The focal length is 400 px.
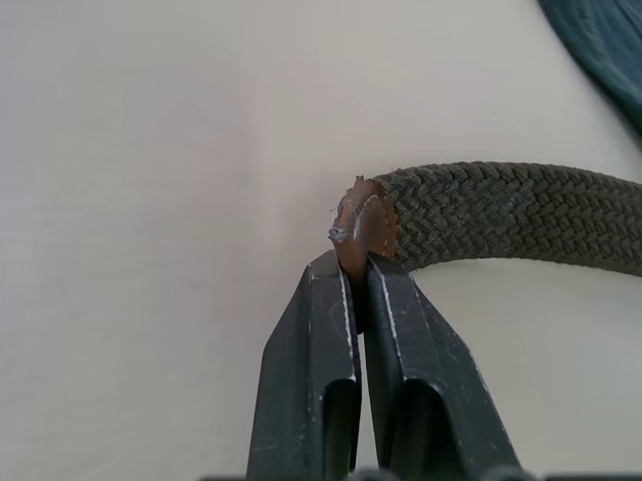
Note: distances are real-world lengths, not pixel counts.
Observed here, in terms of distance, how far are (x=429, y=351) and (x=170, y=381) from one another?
0.186 ft

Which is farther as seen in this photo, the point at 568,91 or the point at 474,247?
the point at 568,91

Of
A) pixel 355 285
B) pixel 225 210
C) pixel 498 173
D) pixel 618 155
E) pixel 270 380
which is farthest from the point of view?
pixel 618 155

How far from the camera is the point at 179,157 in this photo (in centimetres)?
10.8

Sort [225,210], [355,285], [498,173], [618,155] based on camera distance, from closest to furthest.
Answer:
1. [355,285]
2. [225,210]
3. [498,173]
4. [618,155]

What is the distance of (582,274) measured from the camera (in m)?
0.152

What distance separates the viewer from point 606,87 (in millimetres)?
193

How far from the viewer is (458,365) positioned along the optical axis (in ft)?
0.206

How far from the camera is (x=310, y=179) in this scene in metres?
0.118

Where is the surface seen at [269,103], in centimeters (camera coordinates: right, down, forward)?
(-1.6, -4.2, 12.4)

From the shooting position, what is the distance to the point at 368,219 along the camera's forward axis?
10.3 cm

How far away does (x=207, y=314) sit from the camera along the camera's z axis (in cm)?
9.5

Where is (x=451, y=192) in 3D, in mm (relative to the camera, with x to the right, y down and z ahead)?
(43, -16, 134)

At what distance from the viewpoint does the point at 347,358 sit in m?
0.061

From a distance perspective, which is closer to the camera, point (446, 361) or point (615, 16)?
point (446, 361)

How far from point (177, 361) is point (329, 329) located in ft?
0.141

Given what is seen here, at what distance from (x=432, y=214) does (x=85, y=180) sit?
0.101m

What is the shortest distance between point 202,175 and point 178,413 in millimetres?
59

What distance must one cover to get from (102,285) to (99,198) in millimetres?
22

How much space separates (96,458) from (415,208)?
105 millimetres

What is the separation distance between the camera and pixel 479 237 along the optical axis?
0.142 meters

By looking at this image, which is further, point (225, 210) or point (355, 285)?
point (225, 210)

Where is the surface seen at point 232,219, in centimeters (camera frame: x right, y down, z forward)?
(-2.4, -0.6, 10.7)
